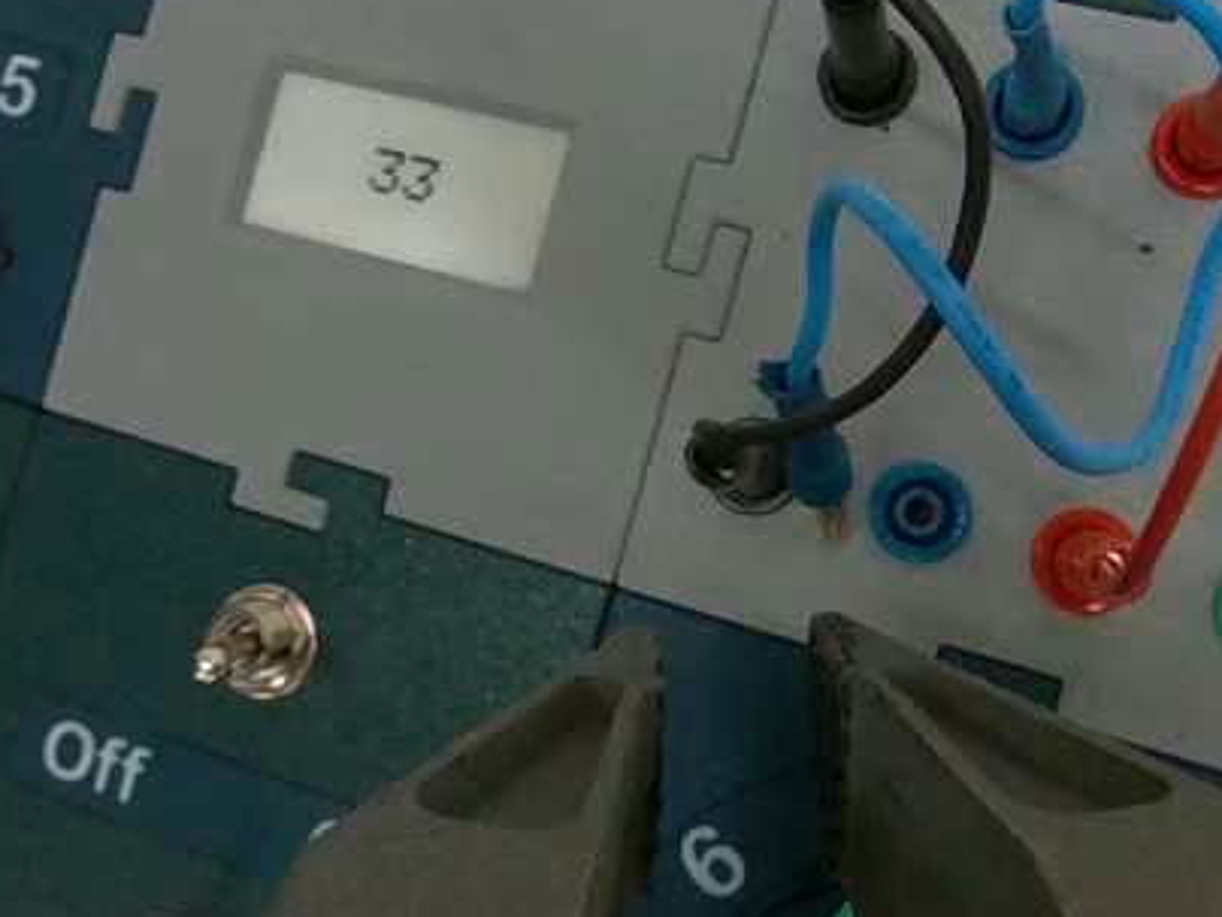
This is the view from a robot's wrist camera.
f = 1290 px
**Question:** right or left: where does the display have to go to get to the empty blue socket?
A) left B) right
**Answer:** B)

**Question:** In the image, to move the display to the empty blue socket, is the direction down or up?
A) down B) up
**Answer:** A)

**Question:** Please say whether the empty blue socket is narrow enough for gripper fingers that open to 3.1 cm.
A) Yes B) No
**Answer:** A)

